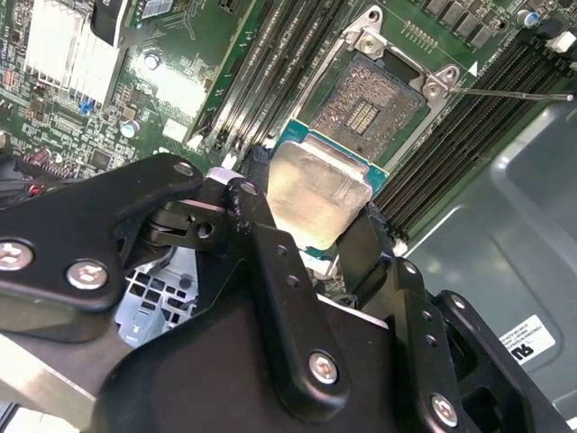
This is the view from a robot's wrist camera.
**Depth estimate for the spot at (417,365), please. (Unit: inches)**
Approx. 2.9 inches

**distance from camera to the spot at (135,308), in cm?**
Approx. 27.6 centimeters

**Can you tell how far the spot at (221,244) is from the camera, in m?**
Approx. 0.108 meters

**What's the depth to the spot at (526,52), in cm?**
Approx. 19.4 centimeters

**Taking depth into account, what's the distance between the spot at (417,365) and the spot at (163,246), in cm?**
Approx. 7.1 centimeters

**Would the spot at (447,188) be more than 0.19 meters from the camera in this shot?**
Yes

